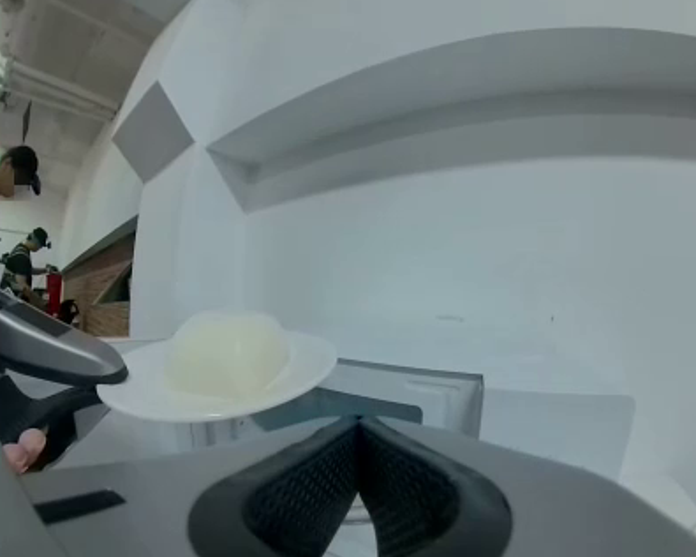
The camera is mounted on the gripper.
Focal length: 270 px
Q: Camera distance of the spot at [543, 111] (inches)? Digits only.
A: 15.1
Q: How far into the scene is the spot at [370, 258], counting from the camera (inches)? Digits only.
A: 21.4
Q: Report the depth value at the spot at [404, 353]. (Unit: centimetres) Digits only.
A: 48.4
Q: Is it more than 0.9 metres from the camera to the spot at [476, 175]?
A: Nope.
